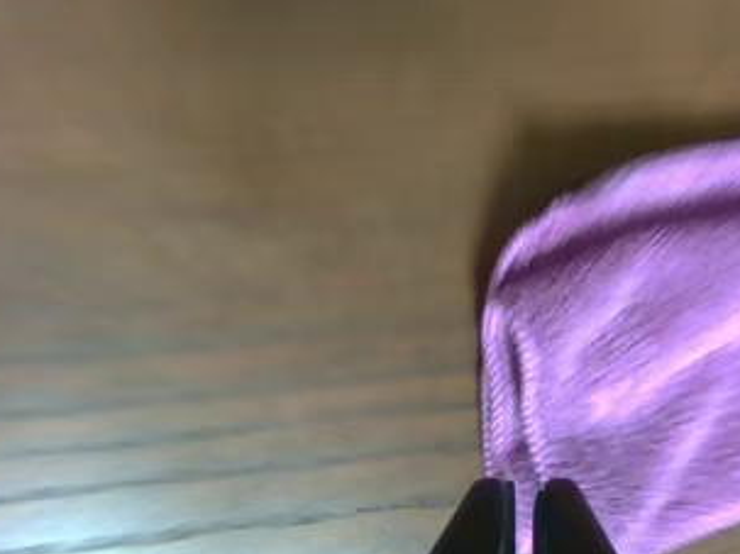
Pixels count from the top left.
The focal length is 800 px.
Operator: how far away is the spot at (x=164, y=272) from the camera in this shot
Measure in mm. Tell me briefly.
Robot: 203 millimetres or so.
Operator: Where along the depth axis is the spot at (x=81, y=223), counting from the camera, in mm? Tell me briefly.
Robot: The depth is 199 millimetres.
Operator: Judge whether the spot at (x=67, y=381) lies more than 85 millimetres away from the camera. Reply YES or NO.
Robot: YES
Operator: Say how far the spot at (x=81, y=223) is from the spot at (x=89, y=194). Measure in mm. Tell me briefly.
Robot: I get 7 millimetres.
Operator: How far does the spot at (x=333, y=162) lie from the point of view of this shot, in mm? Tell me briefly.
Robot: Roughly 206 millimetres from the viewpoint.
Operator: From the camera, how far is the spot at (x=89, y=194), in mm? Tell me briefly.
Robot: It's about 198 millimetres away.
